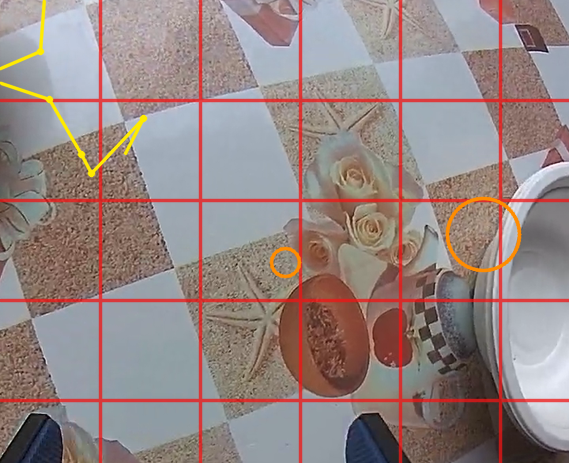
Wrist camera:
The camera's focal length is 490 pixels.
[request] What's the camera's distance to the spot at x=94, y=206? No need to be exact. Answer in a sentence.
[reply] The estimated depth of the spot at x=94, y=206 from the camera is 0.18 m.
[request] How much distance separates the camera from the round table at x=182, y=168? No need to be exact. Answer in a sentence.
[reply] Looking through the camera, the round table at x=182, y=168 is about 0.20 m away.
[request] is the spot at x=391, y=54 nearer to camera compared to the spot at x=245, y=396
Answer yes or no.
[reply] No
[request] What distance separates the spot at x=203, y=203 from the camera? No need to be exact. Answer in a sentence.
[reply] The estimated depth of the spot at x=203, y=203 from the camera is 0.20 m.
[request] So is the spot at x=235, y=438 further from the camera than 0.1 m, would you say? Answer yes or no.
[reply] Yes
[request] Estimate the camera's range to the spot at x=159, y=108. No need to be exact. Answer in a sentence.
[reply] Along the camera's viewing axis, the spot at x=159, y=108 is 0.20 m out.
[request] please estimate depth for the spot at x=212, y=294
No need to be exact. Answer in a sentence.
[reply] In this image, the depth of the spot at x=212, y=294 is roughly 0.19 m.
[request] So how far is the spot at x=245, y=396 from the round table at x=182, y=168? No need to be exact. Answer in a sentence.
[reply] Taking depth into account, the spot at x=245, y=396 and the round table at x=182, y=168 are 0.10 m apart.
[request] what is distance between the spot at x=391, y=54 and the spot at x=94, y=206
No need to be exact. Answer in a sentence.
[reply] Taking depth into account, the spot at x=391, y=54 and the spot at x=94, y=206 are 0.16 m apart.
